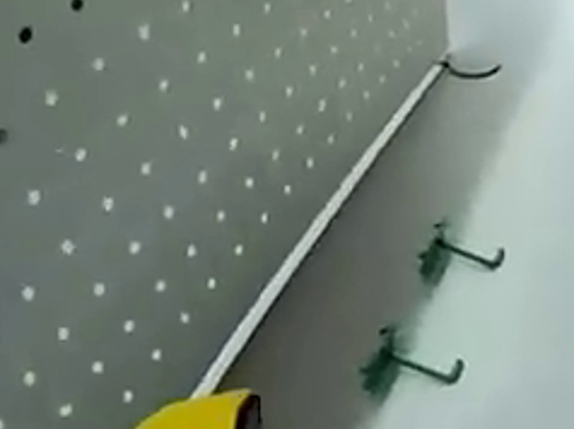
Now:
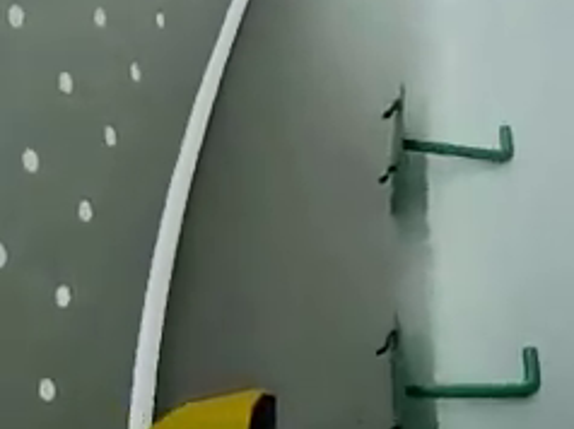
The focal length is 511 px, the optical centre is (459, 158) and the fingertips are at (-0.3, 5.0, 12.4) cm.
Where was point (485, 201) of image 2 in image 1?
[471, 286]
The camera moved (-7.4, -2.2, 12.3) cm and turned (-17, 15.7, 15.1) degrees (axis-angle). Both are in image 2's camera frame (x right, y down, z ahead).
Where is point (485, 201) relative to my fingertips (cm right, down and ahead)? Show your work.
Same point in image 1: (471, 286)
Lens distortion: small
Without the rotation = (471, 286) rotated by (17, -15.7, -15.1) degrees = (344, 145)
Disparity in x = 344 − 485 = -141 px
Pixels from centre = 344 − 459 = -115 px
Depth = (focal length × move right − pixels from centre × move ahead) ÷ disparity = (511 × (-7.4) − (-115) × 12.3) ÷ (-141) = (-3781.4 − (-1414.5)) ÷ (-141) = -2366.9 ÷ (-141) = 16.8 cm
Right of the camera = (x − centre x) × depth ÷ focal length = (485 − 459) × 16.8 ÷ 511 = 0.9 cm
Down from the camera = (y − centre y) × depth ÷ focal length = (201 − 158) × 16.8 ÷ 511 = 1.4 cm
From the fingertips = (right, down, depth) − fingertips = (0.9, 1.4, 16.8) − (-0.3, 5.0, 12.4) = (1.2, -3.6, 4.4) cm
Between the fingers? no
